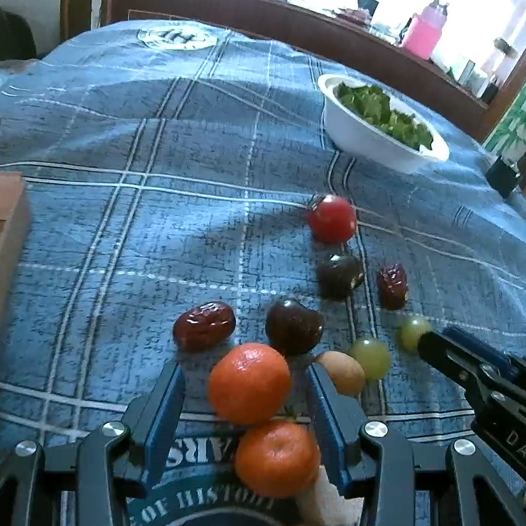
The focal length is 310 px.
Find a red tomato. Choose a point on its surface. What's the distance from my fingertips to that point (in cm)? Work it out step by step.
Where the fingertips would meet: at (244, 370), depth ≈ 13.1 cm
Red tomato: at (330, 217), depth ≈ 18.8 cm
Forward = object depth - fingertip depth = 18.8 - 13.1 = 5.7 cm
Right of the fingertips ≈ 5.4 cm
Down from the fingertips ≈ -8.0 cm
Total distance = sqrt(forward^2 + right^2 + down^2) = sqrt(5.7^2 + 5.4^2 + (-8.0)^2) = 11.2 cm
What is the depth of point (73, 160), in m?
0.19
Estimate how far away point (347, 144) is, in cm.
25.4
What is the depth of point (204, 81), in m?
0.25
